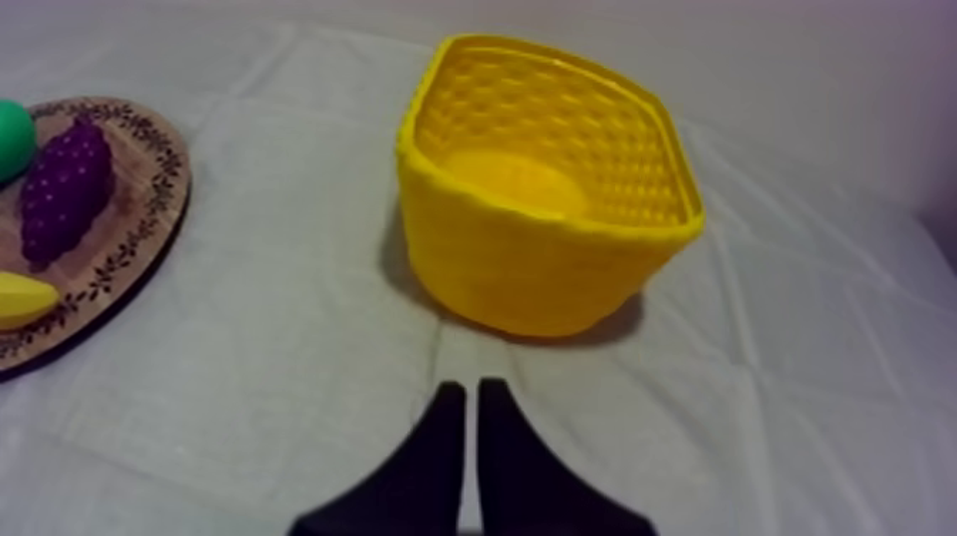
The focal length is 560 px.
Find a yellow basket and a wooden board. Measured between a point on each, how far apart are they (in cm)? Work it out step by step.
Yellow basket: pixel (520, 238), depth: about 27.1 cm
Wooden board: pixel (94, 274), depth: about 27.9 cm
Gap across the image: about 26.3 cm
Depth gap = 27.9 - 27.1 = 0.8 cm
Distance = sqrt(gap across the image^2 + depth gap^2) = sqrt(26.3^2 + 0.8^2) = 26.3 cm
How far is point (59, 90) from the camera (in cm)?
40.7
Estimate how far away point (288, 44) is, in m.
0.537
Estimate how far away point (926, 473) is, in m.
0.339
